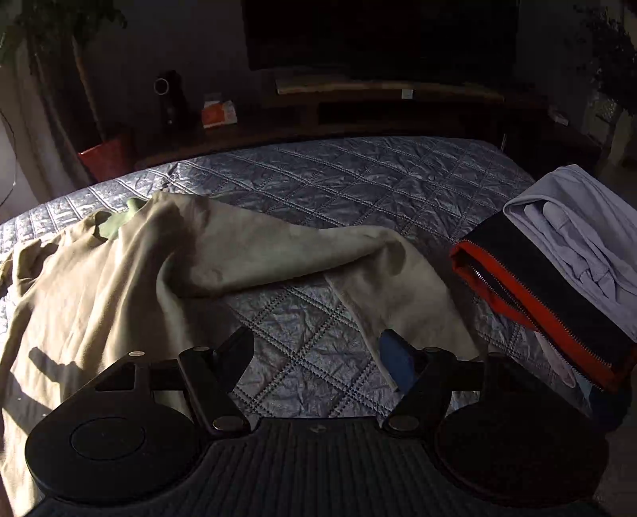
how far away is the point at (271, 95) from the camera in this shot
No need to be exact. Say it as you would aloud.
Seventy-nine centimetres

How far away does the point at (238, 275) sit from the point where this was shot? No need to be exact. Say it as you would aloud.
Twenty-seven centimetres

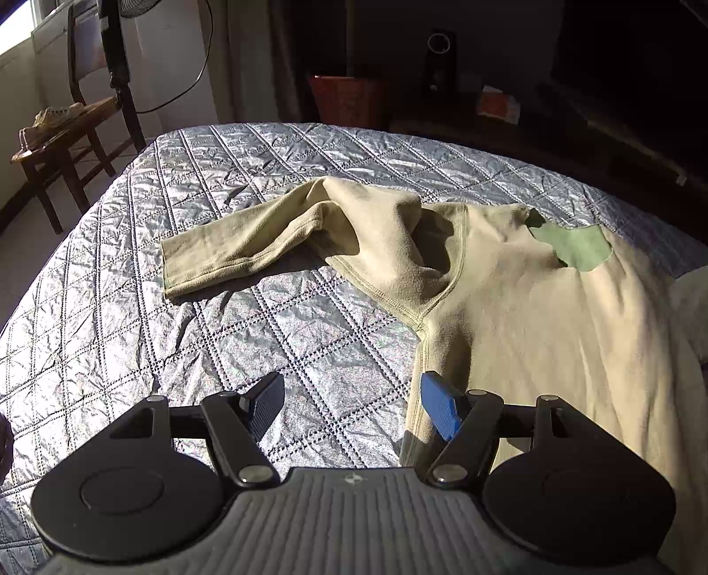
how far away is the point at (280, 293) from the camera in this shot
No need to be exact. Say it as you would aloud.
Twenty-five centimetres

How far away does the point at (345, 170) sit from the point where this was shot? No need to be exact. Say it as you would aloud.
Thirty-six centimetres

